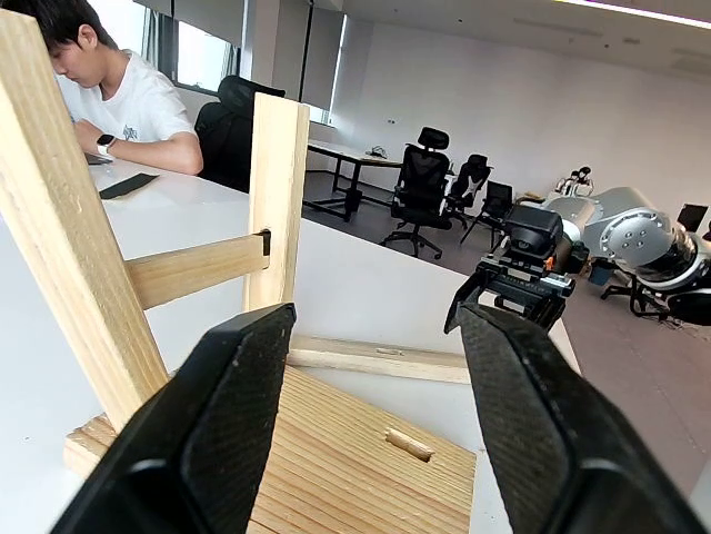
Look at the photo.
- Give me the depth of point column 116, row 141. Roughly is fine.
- 89 cm
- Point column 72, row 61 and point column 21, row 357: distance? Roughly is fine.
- 96 cm
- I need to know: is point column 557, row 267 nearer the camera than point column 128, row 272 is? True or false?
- false
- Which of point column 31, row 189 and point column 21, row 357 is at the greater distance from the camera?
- point column 21, row 357
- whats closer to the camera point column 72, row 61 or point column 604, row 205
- point column 604, row 205
